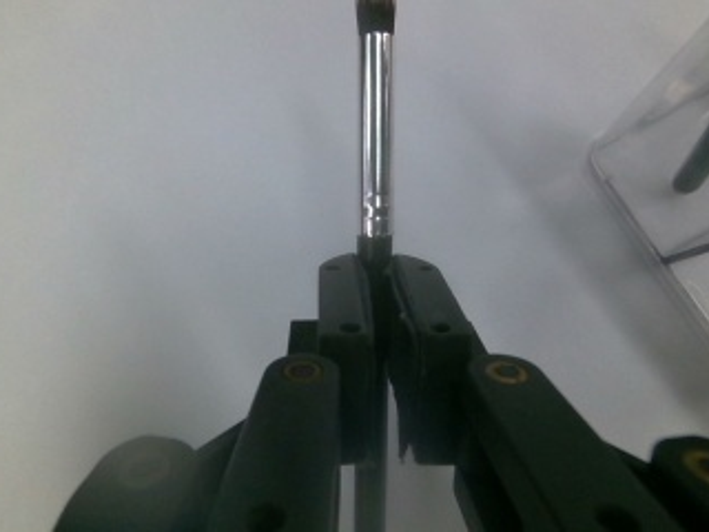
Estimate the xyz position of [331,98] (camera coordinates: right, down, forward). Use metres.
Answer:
(-0.008, -0.059, 0.170)

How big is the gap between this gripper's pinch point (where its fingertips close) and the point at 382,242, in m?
0.028

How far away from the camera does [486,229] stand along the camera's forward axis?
15.8 centimetres

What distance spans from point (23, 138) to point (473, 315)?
0.182 metres

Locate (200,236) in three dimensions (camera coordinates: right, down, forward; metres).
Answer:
(-0.054, -0.011, 0.167)

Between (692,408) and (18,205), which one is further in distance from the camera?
(18,205)

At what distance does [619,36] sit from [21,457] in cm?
25.0

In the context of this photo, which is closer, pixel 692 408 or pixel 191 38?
pixel 692 408

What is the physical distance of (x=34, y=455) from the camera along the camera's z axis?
161 mm

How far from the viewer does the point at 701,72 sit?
0.521ft

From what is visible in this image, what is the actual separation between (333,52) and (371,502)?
0.147 meters

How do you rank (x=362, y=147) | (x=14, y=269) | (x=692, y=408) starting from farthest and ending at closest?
1. (x=14, y=269)
2. (x=692, y=408)
3. (x=362, y=147)

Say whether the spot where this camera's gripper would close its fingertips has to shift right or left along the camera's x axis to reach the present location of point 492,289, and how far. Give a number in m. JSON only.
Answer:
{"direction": "right", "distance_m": 0.040}

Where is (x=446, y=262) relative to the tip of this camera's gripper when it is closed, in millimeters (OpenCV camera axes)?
(26, -7, 45)

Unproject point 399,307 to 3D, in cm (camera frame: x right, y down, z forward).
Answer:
(0.8, 0.7, 8.2)

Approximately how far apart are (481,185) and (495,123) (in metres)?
0.022

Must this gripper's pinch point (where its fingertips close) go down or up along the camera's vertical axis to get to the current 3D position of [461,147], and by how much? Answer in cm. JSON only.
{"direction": "up", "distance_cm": 4.6}

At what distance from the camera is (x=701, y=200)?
0.150 meters

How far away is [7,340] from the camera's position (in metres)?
0.169

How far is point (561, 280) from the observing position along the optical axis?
0.153 meters

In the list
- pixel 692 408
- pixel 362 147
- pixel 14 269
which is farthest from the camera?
pixel 14 269

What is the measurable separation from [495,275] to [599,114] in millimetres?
64

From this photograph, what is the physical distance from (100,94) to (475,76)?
0.140m

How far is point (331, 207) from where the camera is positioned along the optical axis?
16.4 centimetres

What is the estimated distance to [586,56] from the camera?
0.164 metres

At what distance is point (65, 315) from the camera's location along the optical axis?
0.168 meters
